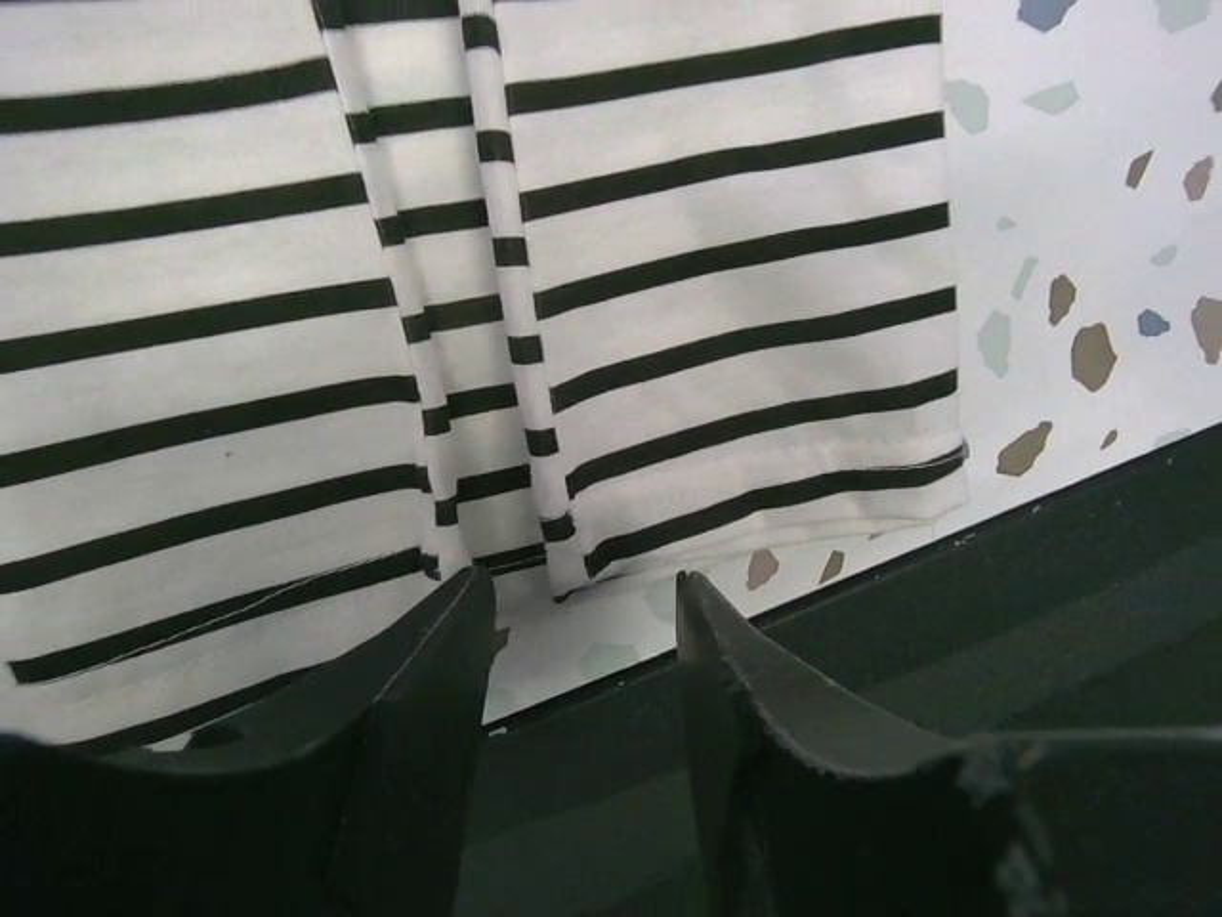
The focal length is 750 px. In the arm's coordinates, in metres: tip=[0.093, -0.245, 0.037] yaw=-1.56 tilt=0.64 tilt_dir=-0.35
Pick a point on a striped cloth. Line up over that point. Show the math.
Striped cloth: pixel (392, 295)
Going straight down, the gripper lands at: (559, 545)
Offset right in the image ~ -0.033 m
Offset up in the image ~ 0.056 m
Image right, in the arm's axes = (cos(yaw), sin(yaw)) = (cos(-1.56), sin(-1.56)) = (0.011, -1.000)
Image up, in the arm's axes = (-sin(yaw), cos(yaw)) = (1.000, 0.011)
Move = offset right * image right + offset up * image up = -0.033 * (0.011, -1.000) + 0.056 * (1.000, 0.011) = (0.056, 0.034) m
New position = tip + move = (0.093, -0.245) + (0.056, 0.034) = (0.149, -0.211) m
Distance to move = sqrt(0.056**2 + 0.034**2) = 0.066 m
Already lined up (within 0.02 m)? 0.066 >= 0.02, so no
